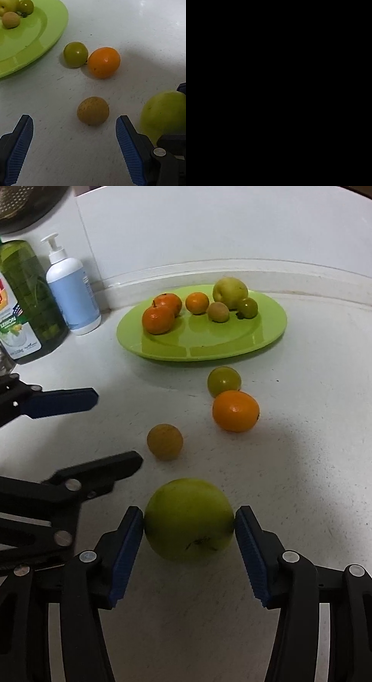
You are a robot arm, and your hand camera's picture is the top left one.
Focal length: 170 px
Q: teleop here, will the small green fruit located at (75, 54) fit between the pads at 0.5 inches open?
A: no
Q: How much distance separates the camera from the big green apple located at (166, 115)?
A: around 4.3 inches
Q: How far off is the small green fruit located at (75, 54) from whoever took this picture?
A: around 7.5 inches
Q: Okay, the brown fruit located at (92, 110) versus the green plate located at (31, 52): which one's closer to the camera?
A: the brown fruit
